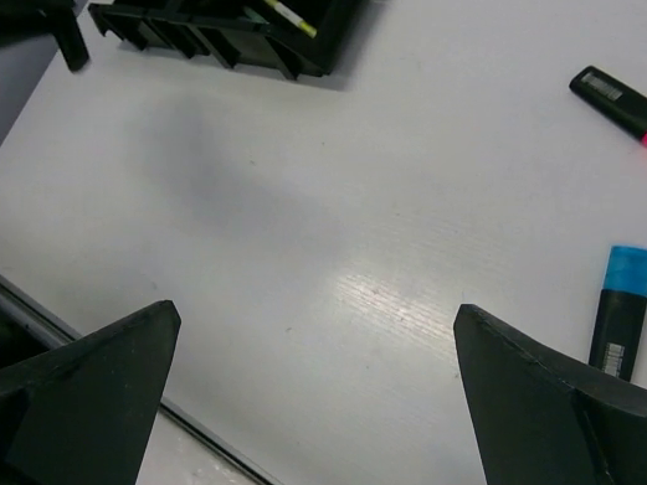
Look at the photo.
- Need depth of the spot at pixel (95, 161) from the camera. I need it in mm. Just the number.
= 601
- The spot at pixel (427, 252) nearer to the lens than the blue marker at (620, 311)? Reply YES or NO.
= NO.
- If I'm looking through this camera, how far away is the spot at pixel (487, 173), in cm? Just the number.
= 39.2
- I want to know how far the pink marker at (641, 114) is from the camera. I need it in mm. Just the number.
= 343
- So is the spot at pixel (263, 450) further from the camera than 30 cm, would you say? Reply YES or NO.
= YES.
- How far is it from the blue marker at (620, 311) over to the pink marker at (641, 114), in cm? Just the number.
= 14.5
